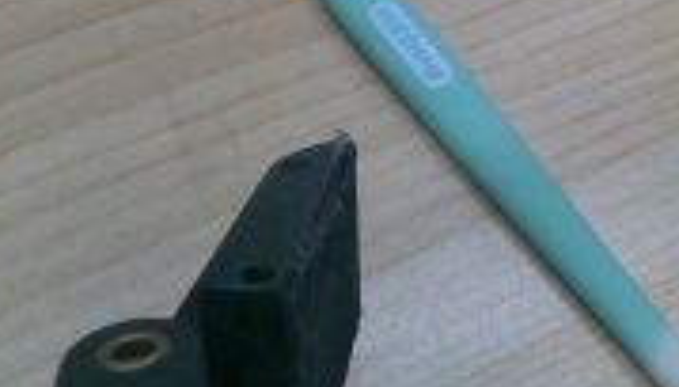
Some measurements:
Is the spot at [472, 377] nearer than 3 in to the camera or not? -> nope
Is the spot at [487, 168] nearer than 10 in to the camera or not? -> yep
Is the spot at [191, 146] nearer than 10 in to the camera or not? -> yep
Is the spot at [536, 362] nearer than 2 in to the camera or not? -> nope
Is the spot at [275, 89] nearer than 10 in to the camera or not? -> yep
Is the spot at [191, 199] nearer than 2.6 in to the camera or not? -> nope
